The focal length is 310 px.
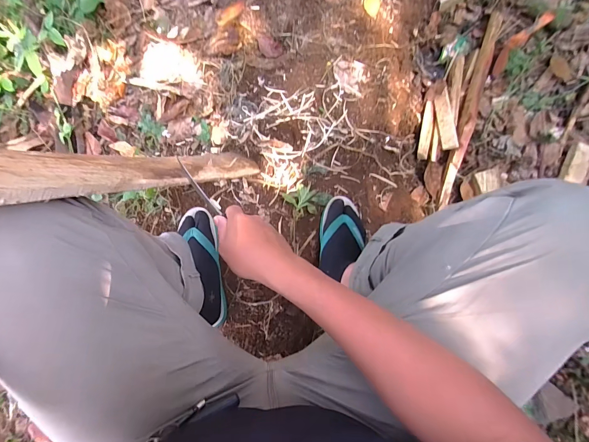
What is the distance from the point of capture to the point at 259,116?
75.5 cm

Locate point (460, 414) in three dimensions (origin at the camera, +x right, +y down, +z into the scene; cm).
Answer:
(13.6, 16.0, 27.3)

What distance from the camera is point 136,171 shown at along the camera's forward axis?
38.5cm

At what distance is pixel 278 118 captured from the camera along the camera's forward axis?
2.487ft

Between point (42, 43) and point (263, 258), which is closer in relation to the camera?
point (263, 258)

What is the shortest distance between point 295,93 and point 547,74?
33.61 inches

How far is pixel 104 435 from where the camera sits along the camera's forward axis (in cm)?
32.0

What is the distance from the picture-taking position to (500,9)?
3.215 ft

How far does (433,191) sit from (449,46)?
451 mm

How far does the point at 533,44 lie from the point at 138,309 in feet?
4.261

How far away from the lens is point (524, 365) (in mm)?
325

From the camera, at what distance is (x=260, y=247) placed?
372mm

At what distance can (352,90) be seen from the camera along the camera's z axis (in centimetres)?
78.4

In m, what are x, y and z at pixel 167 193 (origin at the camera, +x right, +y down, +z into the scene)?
(-0.310, -0.068, 0.748)

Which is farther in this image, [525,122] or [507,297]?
[525,122]

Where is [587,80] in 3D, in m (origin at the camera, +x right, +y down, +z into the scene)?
(0.945, -0.457, 1.050)

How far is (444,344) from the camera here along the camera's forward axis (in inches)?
13.67

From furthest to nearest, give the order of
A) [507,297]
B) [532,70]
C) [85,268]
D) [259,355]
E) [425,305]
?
[532,70] > [259,355] > [425,305] > [507,297] > [85,268]

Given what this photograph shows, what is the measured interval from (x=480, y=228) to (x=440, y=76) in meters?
0.788

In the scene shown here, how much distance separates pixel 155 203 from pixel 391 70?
69.7cm

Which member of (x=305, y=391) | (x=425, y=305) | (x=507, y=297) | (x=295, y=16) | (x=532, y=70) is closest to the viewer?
(x=507, y=297)

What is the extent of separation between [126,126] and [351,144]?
1.971 feet

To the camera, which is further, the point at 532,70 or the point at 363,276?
the point at 532,70
